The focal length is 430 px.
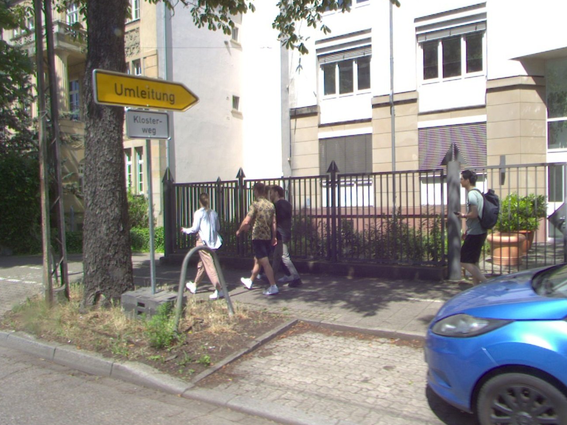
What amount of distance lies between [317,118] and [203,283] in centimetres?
964

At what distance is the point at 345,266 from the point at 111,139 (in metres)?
4.74

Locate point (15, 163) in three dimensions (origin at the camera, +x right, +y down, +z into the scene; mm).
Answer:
(-8944, -1593, 15596)

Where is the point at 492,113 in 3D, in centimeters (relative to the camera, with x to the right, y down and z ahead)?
(626, -286, 1219)

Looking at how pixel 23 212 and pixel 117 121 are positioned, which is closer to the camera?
pixel 117 121

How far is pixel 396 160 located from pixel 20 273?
1093 cm

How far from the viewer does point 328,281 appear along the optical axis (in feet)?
26.3

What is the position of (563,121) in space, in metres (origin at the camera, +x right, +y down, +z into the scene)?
(8.21, -2.57, 11.71)

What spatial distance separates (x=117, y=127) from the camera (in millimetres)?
6135

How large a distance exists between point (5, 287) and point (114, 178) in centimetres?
527

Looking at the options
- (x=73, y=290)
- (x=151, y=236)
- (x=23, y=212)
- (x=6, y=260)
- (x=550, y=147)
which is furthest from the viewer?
(x=151, y=236)

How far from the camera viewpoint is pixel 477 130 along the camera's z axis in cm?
1254

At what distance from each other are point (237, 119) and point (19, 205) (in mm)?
12416

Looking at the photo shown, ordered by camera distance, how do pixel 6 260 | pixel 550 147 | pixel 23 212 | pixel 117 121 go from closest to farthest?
pixel 117 121 < pixel 550 147 < pixel 6 260 < pixel 23 212

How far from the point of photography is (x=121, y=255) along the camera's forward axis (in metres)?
5.96

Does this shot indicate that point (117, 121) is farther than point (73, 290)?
No

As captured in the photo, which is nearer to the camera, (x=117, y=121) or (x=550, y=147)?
(x=117, y=121)

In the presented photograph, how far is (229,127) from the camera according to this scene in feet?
80.3

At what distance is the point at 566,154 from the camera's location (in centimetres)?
1161

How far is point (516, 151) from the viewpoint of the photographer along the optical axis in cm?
1182

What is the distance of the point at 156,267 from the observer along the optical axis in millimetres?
11105

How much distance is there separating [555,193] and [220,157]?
1685cm

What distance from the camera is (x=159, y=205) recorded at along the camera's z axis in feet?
68.1
